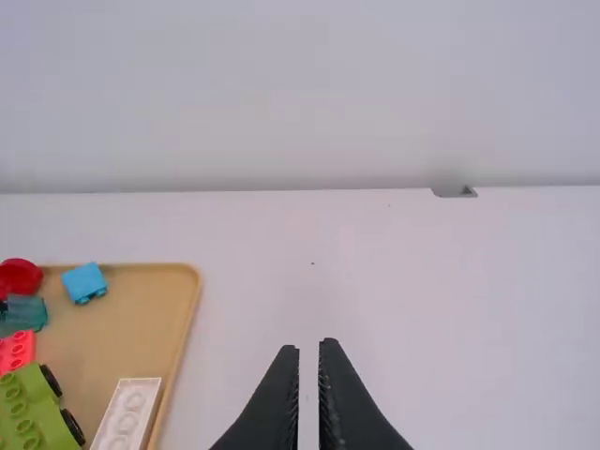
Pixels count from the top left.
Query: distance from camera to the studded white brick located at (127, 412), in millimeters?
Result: Approximately 256 millimeters.
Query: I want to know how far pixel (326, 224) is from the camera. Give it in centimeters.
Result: The camera is 48.4 centimeters from pixel (326, 224).
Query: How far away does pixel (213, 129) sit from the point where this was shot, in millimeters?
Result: About 535 millimeters.
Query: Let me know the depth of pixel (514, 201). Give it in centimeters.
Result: I'd say 54.2 centimeters.
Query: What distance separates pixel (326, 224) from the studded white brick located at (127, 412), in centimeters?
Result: The distance is about 30.6 centimeters.
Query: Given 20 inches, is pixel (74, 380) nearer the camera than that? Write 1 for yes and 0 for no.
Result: 1
